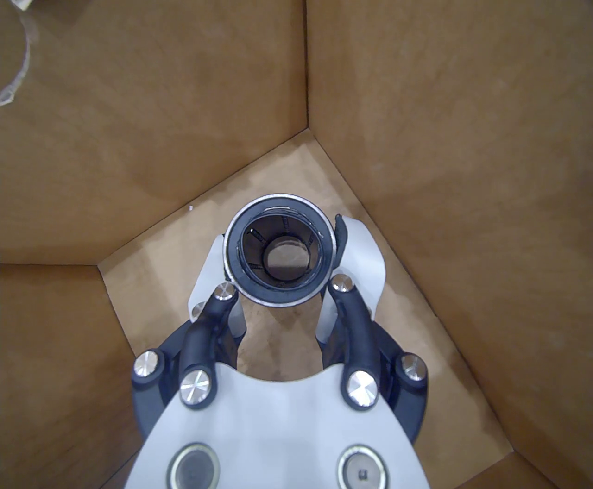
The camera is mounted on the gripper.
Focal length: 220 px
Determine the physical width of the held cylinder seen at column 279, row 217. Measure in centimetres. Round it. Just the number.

5

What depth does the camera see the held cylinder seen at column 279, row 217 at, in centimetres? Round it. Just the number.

10

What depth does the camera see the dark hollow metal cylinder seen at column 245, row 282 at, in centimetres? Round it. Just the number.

10

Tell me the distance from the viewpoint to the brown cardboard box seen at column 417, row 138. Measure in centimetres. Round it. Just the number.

8

